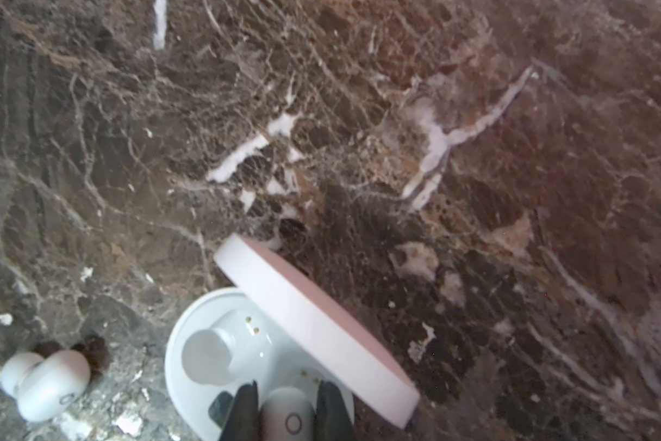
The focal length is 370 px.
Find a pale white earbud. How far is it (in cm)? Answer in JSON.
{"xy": [42, 383], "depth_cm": 11.2}
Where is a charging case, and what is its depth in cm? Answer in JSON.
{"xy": [234, 342], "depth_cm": 10.8}
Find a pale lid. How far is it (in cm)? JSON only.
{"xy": [292, 301], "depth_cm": 7.6}
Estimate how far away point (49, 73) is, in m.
0.145
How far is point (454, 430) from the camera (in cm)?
12.0
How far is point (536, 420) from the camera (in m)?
0.120
